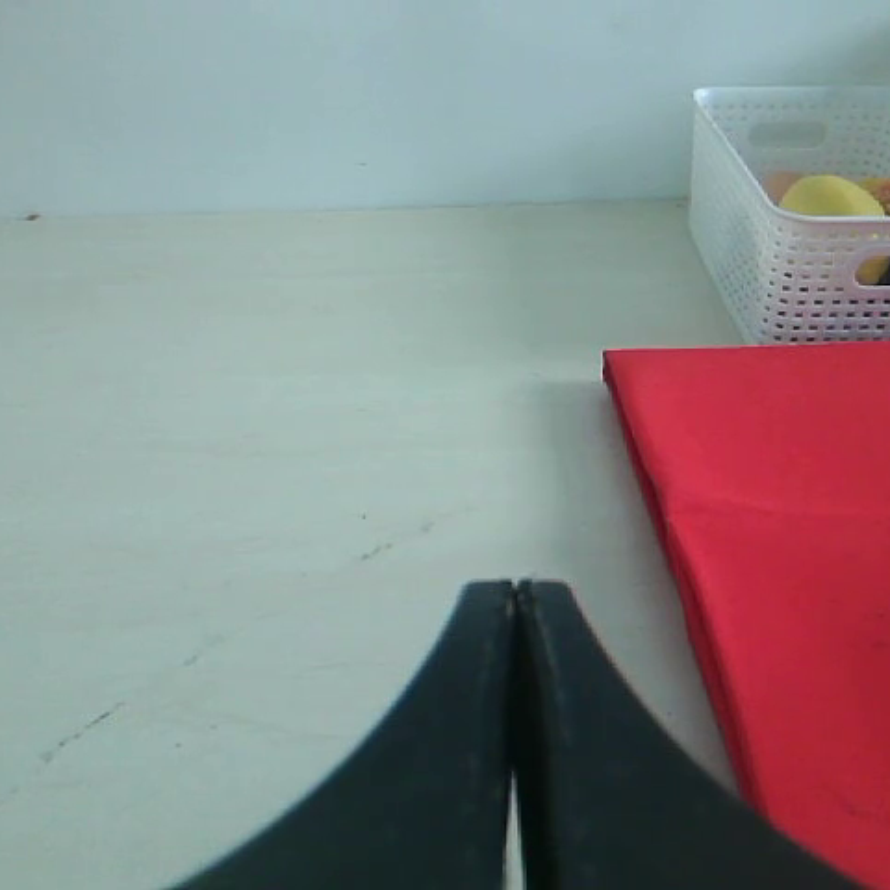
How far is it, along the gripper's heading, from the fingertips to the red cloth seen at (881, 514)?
234 mm
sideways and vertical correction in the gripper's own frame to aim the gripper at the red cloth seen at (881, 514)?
148 mm right / 102 mm down
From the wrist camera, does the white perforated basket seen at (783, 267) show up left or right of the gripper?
Right
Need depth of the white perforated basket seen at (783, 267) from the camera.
462 mm
